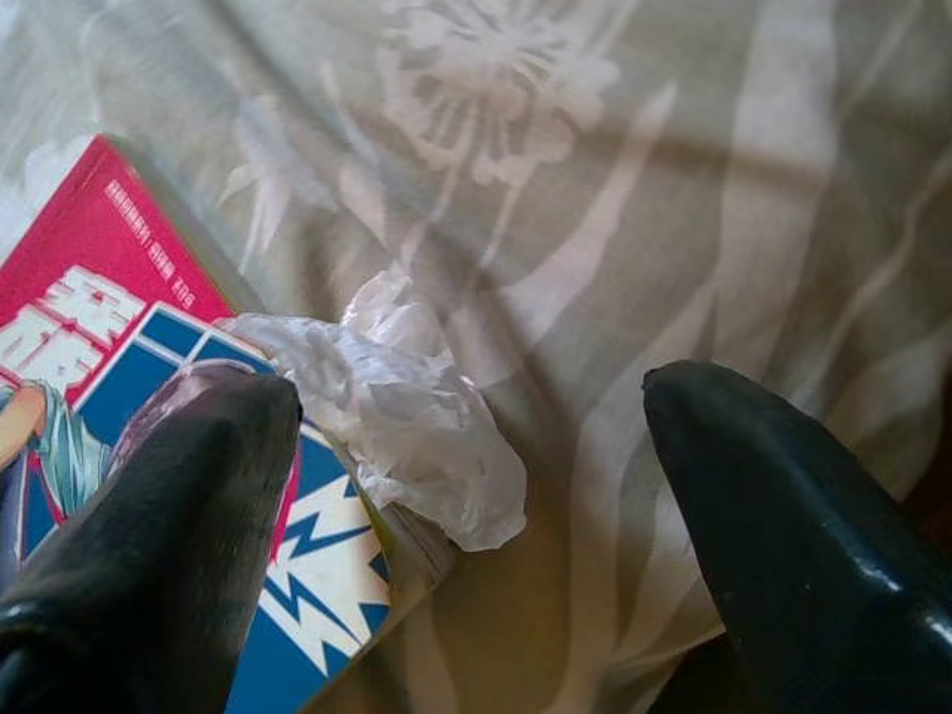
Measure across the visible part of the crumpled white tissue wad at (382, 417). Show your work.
Physical size ≈ 3.2 cm
Opposite edges: (343, 451), (453, 357)
Size in pixels = sqrt((453 - 343)^2 + (451 - 357)^2) = 145 px
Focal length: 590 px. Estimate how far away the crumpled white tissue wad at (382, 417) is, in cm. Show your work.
Depth = focal length * physical size / size in pixels = 590 * 3.2 / 145 = 13.0 cm
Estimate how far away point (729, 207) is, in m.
0.128
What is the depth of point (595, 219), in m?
0.135
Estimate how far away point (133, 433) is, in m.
0.143
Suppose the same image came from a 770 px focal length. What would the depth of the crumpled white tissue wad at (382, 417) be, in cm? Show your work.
Depth = focal length * physical size / size in pixels = 770 * 3.2 / 145 = 17.0 cm
